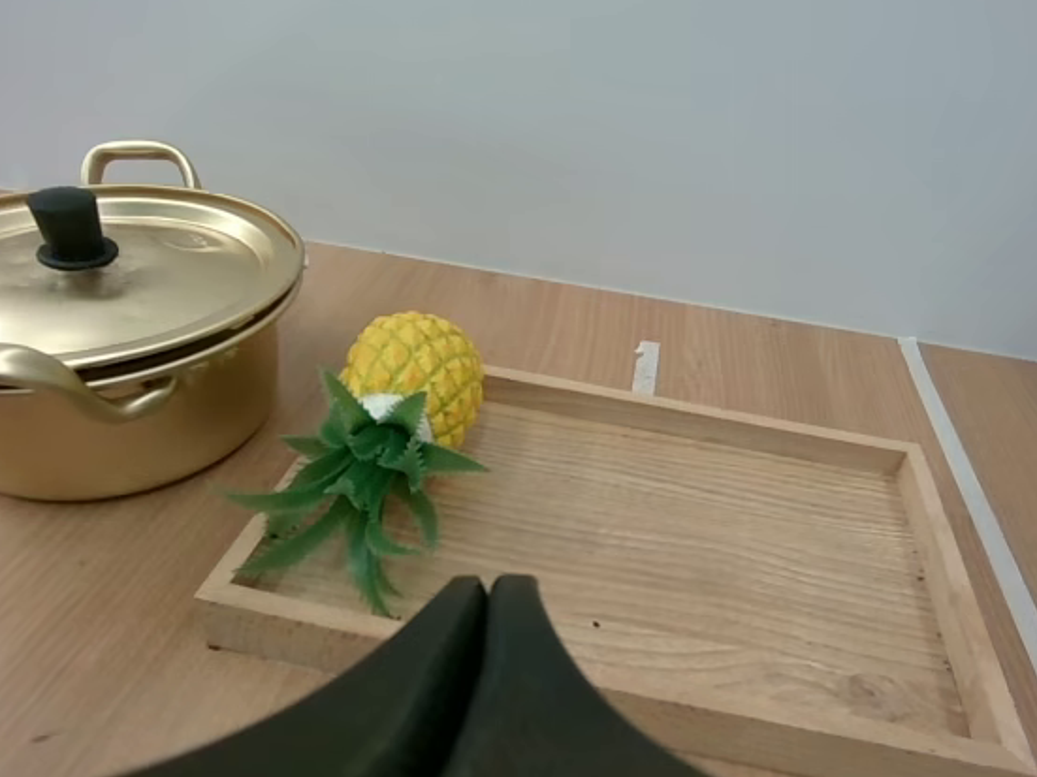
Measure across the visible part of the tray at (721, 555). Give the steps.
True size ≈ 20.1 cm
Edge pixels: (442, 524), (988, 637)
Size in pixels = √((988 − 442)² + (637 − 524)²) = 558 px
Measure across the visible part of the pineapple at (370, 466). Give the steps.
True size ≈ 10.3 cm
Edge pixels: (310, 553), (462, 334)
Size in pixels = √((462 − 310)² + (553 − 334)²) = 267 px
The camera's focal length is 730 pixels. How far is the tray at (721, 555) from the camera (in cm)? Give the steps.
Depth = focal length × true size ÷ size in pixels = 730 × 20.1 ÷ 558 = 26.3 cm
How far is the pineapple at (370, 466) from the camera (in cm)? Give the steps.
Depth = focal length × true size ÷ size in pixels = 730 × 10.3 ÷ 267 = 28.2 cm
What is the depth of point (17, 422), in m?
0.245
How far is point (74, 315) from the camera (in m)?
0.260
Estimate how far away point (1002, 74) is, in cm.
37.7
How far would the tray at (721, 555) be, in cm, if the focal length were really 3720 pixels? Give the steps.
Depth = focal length × true size ÷ size in pixels = 3720 × 20.1 ÷ 558 = 134.0 cm
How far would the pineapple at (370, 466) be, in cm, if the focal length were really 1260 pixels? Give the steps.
Depth = focal length × true size ÷ size in pixels = 1260 × 10.3 ÷ 267 = 48.6 cm
